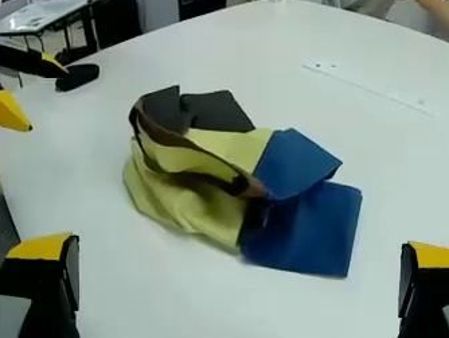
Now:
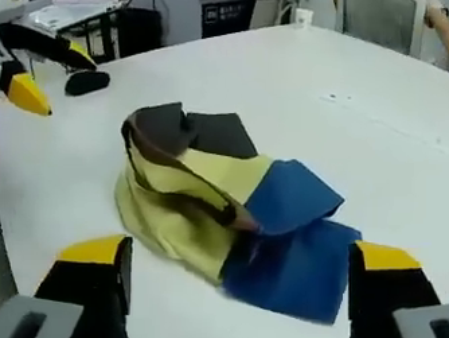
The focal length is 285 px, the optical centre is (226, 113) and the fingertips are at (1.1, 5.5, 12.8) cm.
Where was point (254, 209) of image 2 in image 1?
[262, 177]
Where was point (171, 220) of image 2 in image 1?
[184, 197]
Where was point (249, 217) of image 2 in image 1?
[259, 184]
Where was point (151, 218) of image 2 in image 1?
[165, 198]
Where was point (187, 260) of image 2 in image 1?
[204, 233]
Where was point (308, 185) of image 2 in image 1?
[307, 151]
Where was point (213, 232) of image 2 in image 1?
[224, 204]
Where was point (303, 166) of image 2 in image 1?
[300, 133]
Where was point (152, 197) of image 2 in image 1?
[163, 178]
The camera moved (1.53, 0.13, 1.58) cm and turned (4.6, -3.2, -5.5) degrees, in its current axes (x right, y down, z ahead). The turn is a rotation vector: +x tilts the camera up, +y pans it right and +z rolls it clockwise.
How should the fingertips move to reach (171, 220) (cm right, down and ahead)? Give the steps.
In image 1: (184, 197)
Lens distortion: too large to triangulate
Depth by eye ≈ 24.5 cm
Right of the camera ≈ -5.0 cm
Down from the camera ≈ 9.8 cm
Offset = (right, down, depth) − fingertips = (-5.0, 9.8, 24.5) − (1.1, 5.5, 12.8) = (-6.1, 4.3, 11.7) cm
If I closed now, would that point be between the fingertips? no
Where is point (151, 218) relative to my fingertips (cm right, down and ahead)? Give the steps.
In image 1: (165, 198)
Lens distortion: too large to triangulate
Depth by eye ≈ 24.5 cm
Right of the camera ≈ -7.0 cm
Down from the camera ≈ 9.8 cm
Offset = (right, down, depth) − fingertips = (-7.0, 9.8, 24.5) − (1.1, 5.5, 12.8) = (-8.1, 4.3, 11.7) cm
If I closed now, would that point be between the fingertips? no
